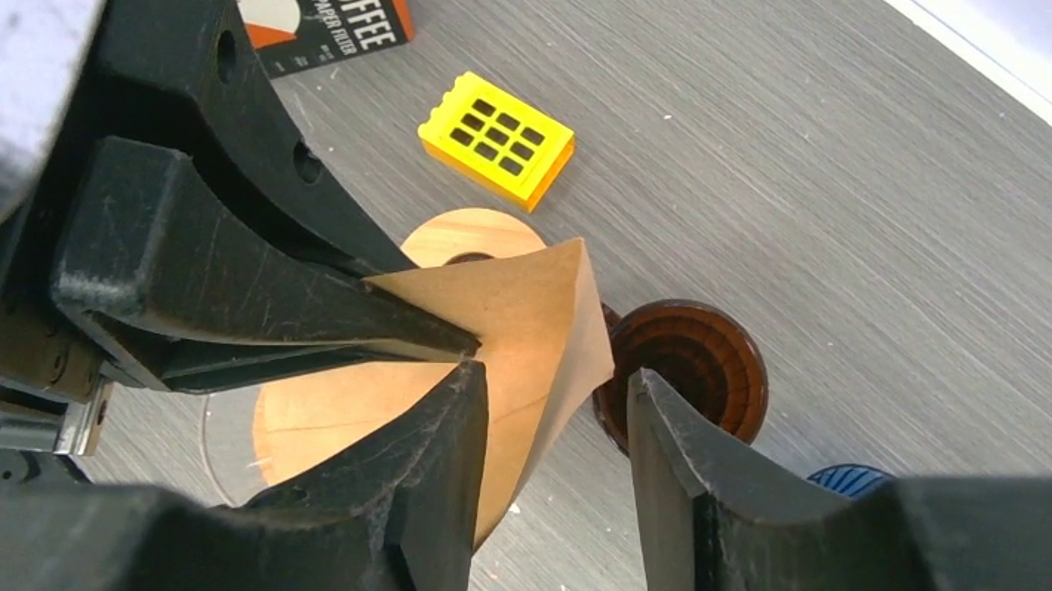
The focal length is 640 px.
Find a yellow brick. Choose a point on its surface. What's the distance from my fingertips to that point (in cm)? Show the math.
Where the fingertips would meet: at (555, 380), depth ≈ 14.9 cm
Yellow brick: at (491, 135), depth ≈ 47.3 cm
Forward = object depth − fingertip depth = 47.3 − 14.9 = 32.4 cm
Right of the fingertips ≈ -5.4 cm
Down from the fingertips ≈ -14.1 cm
Straight-line distance = √(forward² + right² + down²) = √(32.4² + (-5.4)² + (-14.1)²) = 35.7 cm
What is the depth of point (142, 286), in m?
0.081
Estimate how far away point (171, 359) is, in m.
0.143
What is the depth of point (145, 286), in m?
0.082
